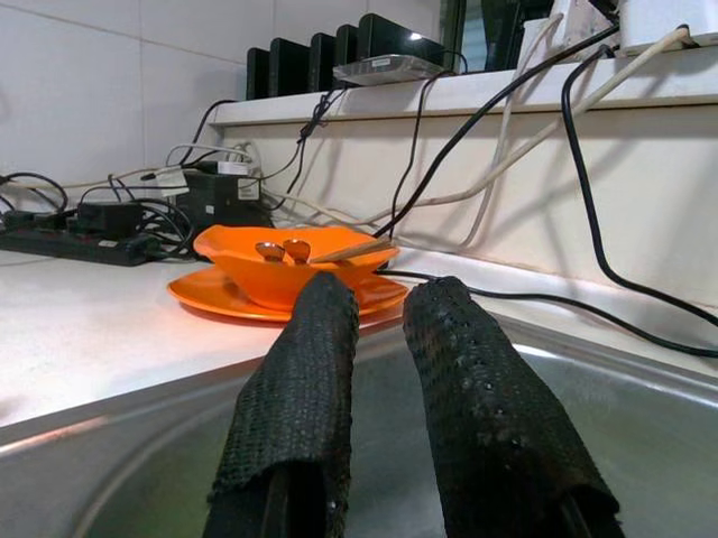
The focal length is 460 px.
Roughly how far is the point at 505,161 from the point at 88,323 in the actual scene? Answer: Best guess: 37 centimeters.
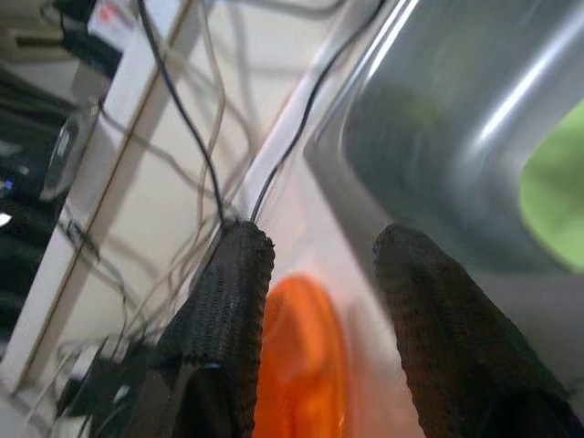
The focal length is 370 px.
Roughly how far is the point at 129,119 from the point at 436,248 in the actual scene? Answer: Best guess: 46 centimeters.
